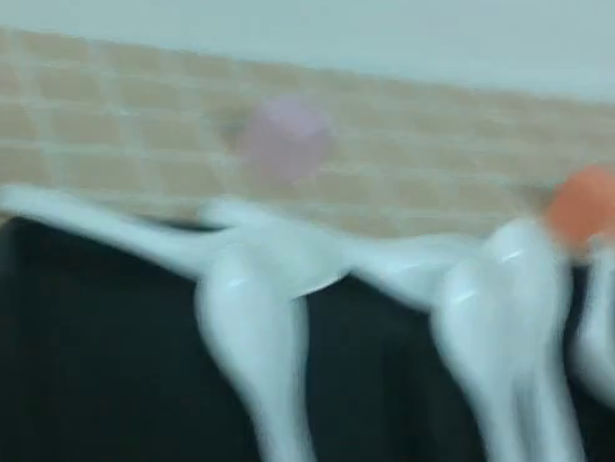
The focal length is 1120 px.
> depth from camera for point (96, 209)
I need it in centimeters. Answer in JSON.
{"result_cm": 50}
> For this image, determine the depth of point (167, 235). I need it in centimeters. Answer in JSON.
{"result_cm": 51}
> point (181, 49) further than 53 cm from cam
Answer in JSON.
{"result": true}
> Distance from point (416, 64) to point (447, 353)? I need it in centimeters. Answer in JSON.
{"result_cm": 29}
